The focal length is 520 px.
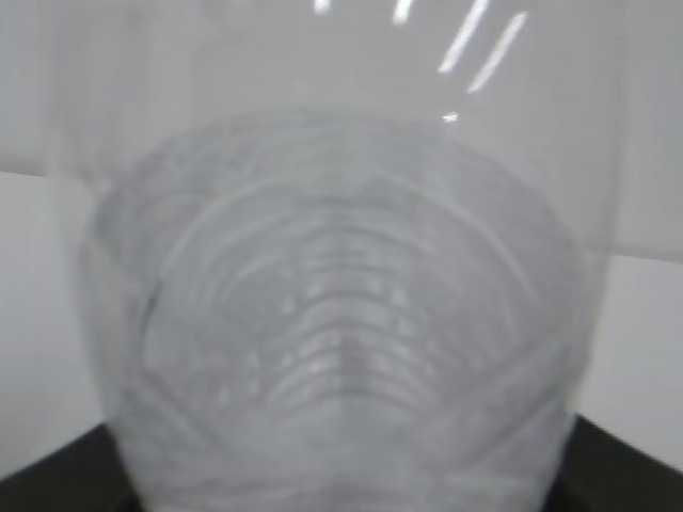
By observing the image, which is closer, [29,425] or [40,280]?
[29,425]

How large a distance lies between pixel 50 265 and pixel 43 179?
0.425 ft

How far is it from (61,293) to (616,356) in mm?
407

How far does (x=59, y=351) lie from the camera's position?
34.8cm

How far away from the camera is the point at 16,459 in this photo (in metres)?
0.289

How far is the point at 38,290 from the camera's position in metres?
0.389

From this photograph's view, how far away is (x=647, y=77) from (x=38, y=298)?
18.59 inches

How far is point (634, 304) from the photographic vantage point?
42.5 cm

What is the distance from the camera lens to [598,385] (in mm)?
358

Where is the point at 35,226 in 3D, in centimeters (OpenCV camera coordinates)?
(-26.1, -0.8, 44.7)

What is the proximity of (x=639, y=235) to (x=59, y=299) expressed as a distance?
48.4 cm

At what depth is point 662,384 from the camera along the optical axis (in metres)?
0.364

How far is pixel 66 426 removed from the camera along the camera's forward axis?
1.007 feet

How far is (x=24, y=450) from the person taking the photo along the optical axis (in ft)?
0.961

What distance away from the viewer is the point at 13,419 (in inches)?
12.10

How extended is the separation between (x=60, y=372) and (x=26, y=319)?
0.060 meters

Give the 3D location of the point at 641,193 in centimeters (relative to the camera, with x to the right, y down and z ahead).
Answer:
(25.3, -3.7, 44.9)

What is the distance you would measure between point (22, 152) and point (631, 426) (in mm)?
551

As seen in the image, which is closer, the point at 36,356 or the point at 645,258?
the point at 36,356

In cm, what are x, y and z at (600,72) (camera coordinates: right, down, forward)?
(18.9, -12.1, 38.8)
